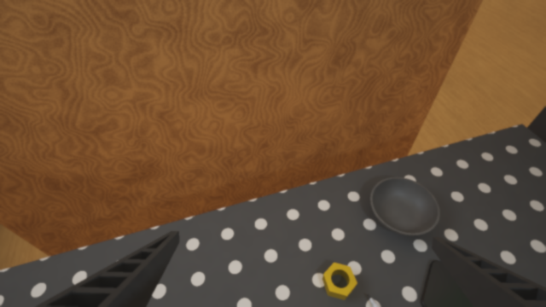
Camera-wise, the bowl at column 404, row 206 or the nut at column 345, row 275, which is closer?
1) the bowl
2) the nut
2
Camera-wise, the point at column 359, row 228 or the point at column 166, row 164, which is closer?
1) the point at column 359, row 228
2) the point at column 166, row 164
1
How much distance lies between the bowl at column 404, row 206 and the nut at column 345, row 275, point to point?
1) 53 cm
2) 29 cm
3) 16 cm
3
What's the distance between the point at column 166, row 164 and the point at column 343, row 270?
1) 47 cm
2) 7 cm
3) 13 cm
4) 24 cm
1
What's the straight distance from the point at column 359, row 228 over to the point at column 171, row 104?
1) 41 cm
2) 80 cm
1
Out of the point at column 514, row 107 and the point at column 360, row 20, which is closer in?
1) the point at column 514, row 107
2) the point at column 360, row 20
2
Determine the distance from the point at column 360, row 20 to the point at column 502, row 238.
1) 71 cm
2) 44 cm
2
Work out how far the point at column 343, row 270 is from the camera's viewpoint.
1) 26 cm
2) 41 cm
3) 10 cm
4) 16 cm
2
